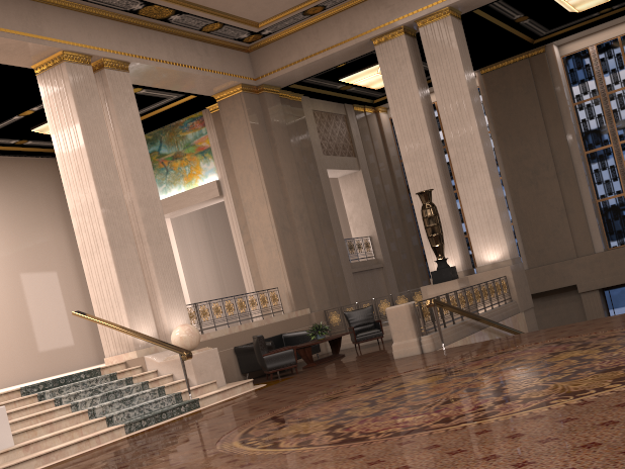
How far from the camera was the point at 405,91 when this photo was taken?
63.5ft

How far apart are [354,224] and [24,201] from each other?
905cm

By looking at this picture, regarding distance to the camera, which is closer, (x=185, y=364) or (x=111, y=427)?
(x=111, y=427)

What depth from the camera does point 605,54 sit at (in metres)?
24.6

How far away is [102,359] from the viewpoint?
73.0 ft

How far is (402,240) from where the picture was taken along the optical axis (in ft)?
86.3

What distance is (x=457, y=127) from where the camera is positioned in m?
18.9

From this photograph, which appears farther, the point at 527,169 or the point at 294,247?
the point at 527,169

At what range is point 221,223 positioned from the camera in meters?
28.8

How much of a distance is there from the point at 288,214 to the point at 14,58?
7721mm

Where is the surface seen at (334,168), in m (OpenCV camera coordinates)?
(0.55, -1.71, 23.71)

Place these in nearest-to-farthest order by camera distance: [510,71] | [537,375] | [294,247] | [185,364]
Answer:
[537,375], [185,364], [294,247], [510,71]

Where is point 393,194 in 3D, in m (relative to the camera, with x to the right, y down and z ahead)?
(2.36, -1.14, 26.62)

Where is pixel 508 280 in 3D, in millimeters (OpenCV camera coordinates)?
(3906, 944, 18203)

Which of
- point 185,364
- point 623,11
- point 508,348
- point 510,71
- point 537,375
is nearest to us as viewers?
point 537,375

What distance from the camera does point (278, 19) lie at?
770 inches

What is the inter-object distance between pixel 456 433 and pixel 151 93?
14978 mm

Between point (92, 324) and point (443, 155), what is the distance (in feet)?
31.6

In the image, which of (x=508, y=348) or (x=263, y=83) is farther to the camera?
(x=263, y=83)

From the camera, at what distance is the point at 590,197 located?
24.3m

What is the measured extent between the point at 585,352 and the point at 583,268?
50.7ft

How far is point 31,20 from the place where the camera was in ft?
48.1

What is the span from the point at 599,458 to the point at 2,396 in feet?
32.7
